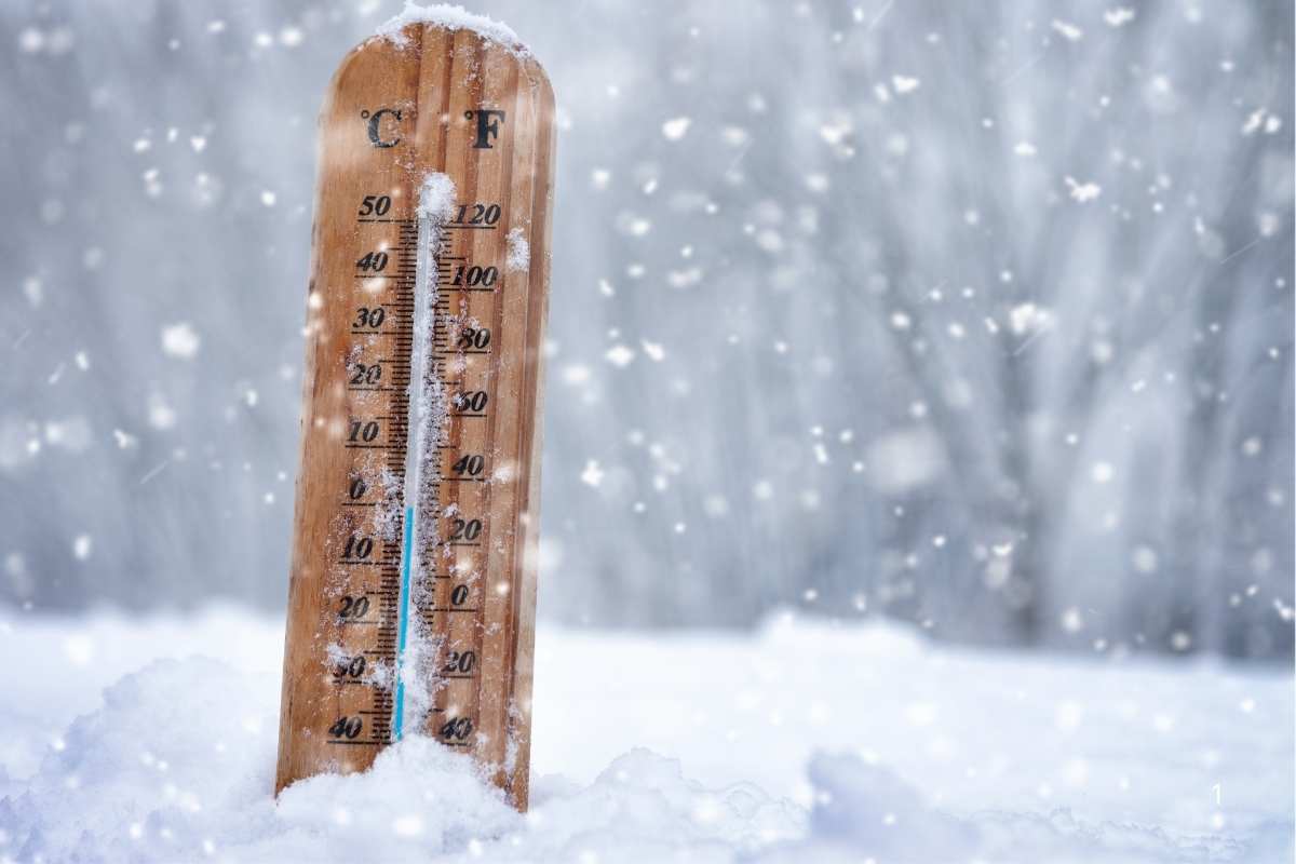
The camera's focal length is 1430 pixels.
Prompt: Give the depth of the wooden thermometer near [419, 407] relative to the camera.
Response: 0.337 metres.

Prompt: How far off is the spot at pixel [399, 41] from whoever took this picture?
Response: 0.347 metres.

Prompt: How far does the spot at pixel [401, 592] lie from the point of view of this shot?
Response: 0.333 metres.

Prompt: What's the depth of the spot at pixel [390, 285] in this frame?
Response: 0.341 metres.

Prompt: Estimate depth: the spot at pixel [485, 293].
Response: 0.339 metres.

